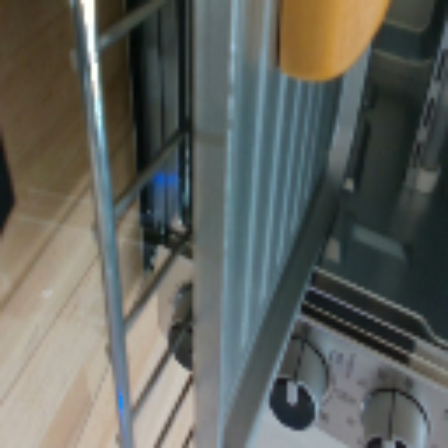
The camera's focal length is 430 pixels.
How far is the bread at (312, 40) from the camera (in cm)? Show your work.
Real size ≈ 2.8 cm
Edges: (281, 40), (369, 40)
Size in the image = 369 − 281 = 88 px
Distance from the camera = focal length × real size ÷ size in the image = 430 × 2.8 ÷ 88 = 13.7 cm
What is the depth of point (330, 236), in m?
0.28
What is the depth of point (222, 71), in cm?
9.9
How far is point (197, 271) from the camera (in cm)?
12.6
